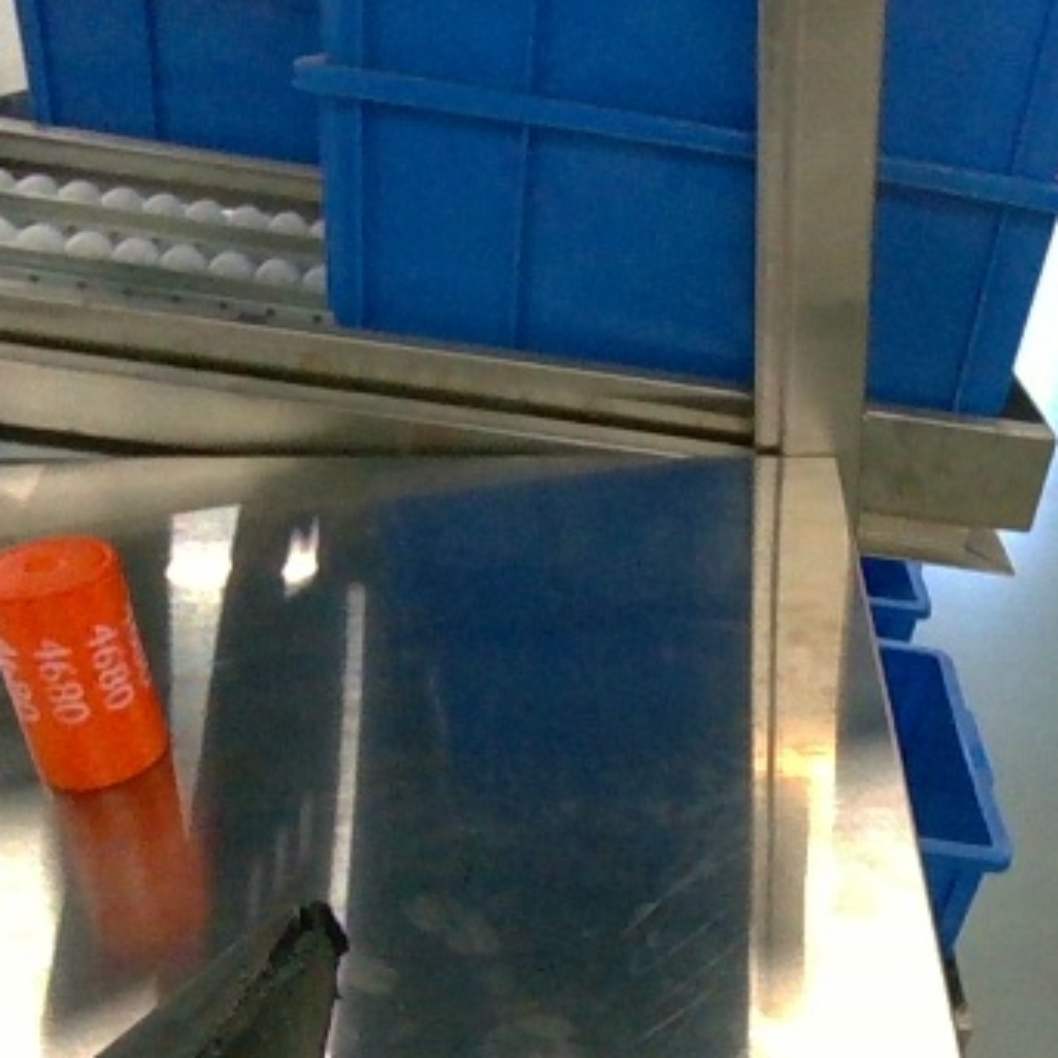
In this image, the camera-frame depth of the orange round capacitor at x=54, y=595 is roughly 0.424 metres.
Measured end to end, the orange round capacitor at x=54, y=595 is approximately 0.091 metres.
